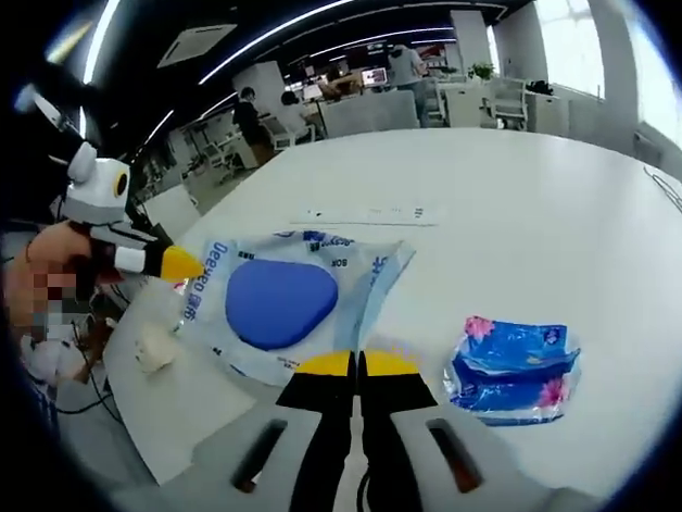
Query: Which one is less deep in the scene, the point at (431, 302) or the point at (395, 117)? Reply in plain English.
Result: Checking the point at (431, 302) against the point at (395, 117), the one with less depth is the point at (431, 302).
Query: Could you estimate how far the point at (357, 76) is from the camera (cm)? Reply in plain English.
Result: Relative to the camera, the point at (357, 76) sits at a depth of 197.7 centimetres.
Query: in the picture how much farther away the point at (366, 86) is than the point at (220, 316)
[cm] Reply in plain English.
Result: The point at (366, 86) is farther from the camera than the point at (220, 316) by 239.0 centimetres.
Query: does the point at (256, 307) exceed 7 centimetres in distance from the camera
Result: yes
Query: how far away is the point at (180, 223) from the camera in this shot
[cm] Reply in plain English.
Result: Judging by eye, the point at (180, 223) is 173.6 centimetres from the camera.
